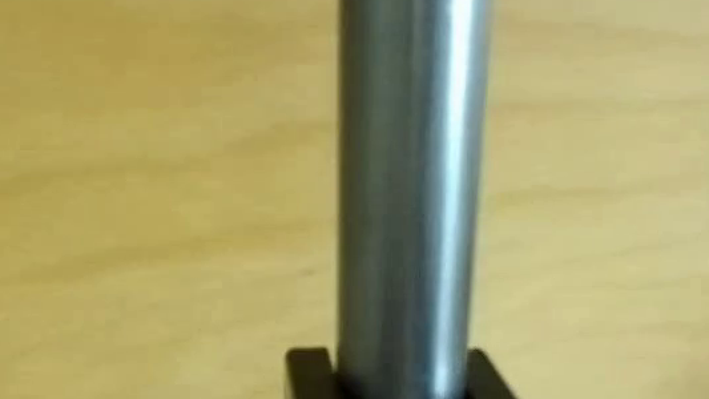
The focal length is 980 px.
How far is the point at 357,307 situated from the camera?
144 millimetres

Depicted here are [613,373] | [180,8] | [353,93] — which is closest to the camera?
[353,93]

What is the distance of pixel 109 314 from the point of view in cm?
24.0

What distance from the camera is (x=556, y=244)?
0.254 metres

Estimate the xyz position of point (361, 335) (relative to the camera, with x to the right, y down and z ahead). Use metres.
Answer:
(0.001, 0.020, 0.145)

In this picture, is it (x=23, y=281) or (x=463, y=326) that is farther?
(x=23, y=281)

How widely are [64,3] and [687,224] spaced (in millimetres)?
161

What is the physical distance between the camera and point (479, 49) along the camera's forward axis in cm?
13.4

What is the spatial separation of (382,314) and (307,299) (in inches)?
4.20

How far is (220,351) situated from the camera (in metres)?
0.247

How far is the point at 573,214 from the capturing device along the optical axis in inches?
9.94

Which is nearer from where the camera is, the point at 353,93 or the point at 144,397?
the point at 353,93

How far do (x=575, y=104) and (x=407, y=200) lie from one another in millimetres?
119

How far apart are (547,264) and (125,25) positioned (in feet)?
0.392

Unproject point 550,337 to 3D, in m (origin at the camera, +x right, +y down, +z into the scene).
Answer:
(0.050, 0.036, 0.261)

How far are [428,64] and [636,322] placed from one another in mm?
155

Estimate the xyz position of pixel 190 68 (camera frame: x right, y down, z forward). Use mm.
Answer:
(-38, -30, 227)

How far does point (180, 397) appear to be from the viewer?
249 millimetres

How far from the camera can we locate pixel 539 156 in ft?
0.810

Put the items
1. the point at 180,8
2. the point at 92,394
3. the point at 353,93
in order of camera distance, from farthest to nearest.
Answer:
1. the point at 92,394
2. the point at 180,8
3. the point at 353,93

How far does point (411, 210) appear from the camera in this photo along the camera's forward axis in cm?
13.7

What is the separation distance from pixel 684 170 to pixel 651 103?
0.78 inches

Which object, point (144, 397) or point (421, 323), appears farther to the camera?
point (144, 397)
